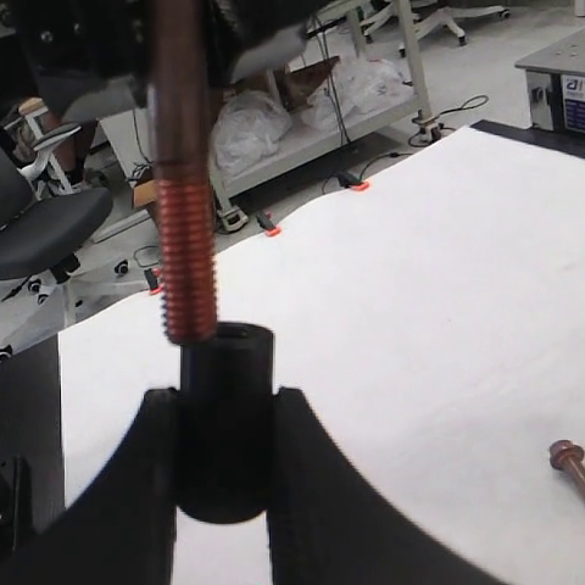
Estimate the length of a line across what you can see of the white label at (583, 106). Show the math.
Actual size ≈ 6.7 cm
Endpoints: (583, 77), (583, 132)
Size in the image = 132 - 77 = 55 px
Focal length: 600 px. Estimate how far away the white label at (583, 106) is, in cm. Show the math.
Depth = focal length * actual size / size in the image = 600 * 6.7 / 55 = 73.1 cm
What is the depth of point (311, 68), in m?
2.787
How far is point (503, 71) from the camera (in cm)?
277.5
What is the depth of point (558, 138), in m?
0.704
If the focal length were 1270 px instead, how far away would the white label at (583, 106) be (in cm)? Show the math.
Depth = focal length * actual size / size in the image = 1270 * 6.7 / 55 = 154.7 cm
